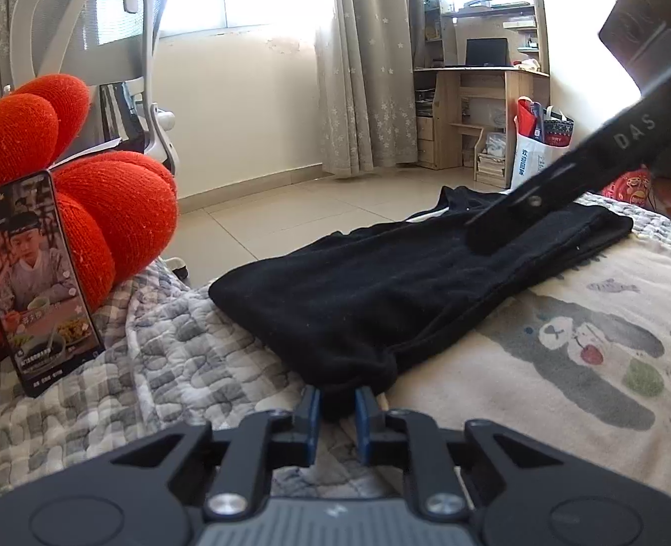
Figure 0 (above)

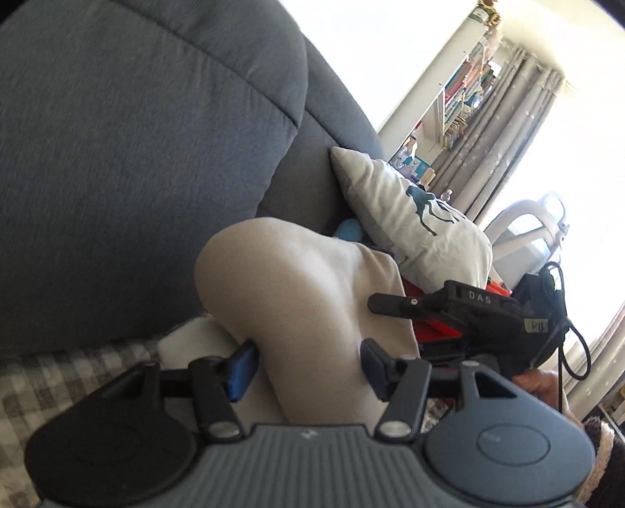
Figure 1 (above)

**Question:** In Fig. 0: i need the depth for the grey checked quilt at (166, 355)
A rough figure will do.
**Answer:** About 22 cm.

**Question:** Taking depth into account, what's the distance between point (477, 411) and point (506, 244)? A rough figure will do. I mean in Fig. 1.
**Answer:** It's about 108 cm.

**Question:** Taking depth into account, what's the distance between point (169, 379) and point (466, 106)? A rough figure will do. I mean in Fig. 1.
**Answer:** approx 221 cm

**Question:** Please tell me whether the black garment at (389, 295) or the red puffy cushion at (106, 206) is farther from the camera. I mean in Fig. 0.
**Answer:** The red puffy cushion, by depth.

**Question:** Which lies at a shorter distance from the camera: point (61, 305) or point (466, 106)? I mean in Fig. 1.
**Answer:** Point (61, 305), I think.

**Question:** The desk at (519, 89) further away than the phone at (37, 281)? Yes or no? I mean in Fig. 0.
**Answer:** yes

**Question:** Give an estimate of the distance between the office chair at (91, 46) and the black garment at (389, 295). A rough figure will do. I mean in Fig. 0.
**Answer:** The distance is about 91 cm.

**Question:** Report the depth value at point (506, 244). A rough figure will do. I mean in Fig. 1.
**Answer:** Maybe 89 cm.

